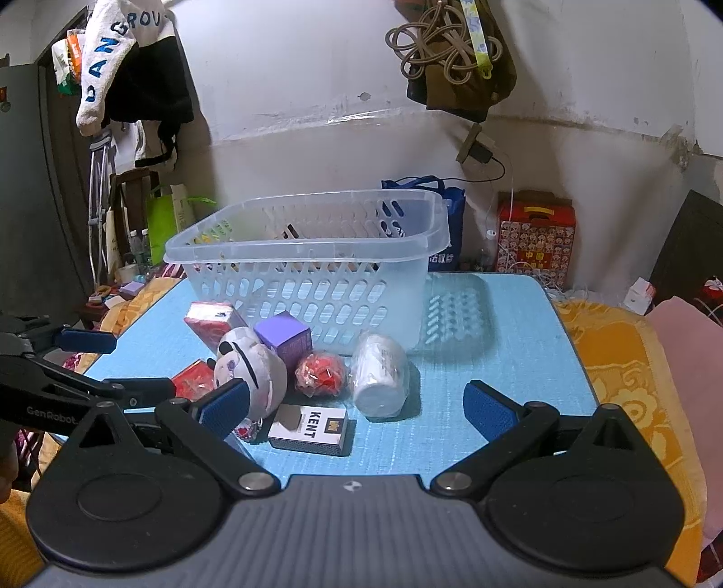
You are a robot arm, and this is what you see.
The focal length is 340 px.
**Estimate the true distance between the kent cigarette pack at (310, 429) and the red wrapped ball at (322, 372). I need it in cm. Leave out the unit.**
5.0

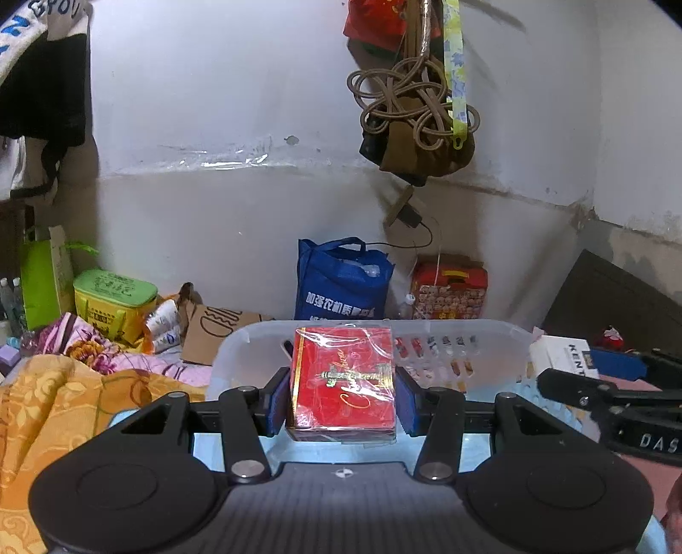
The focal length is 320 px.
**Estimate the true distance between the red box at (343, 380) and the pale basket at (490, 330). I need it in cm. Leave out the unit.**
22.0

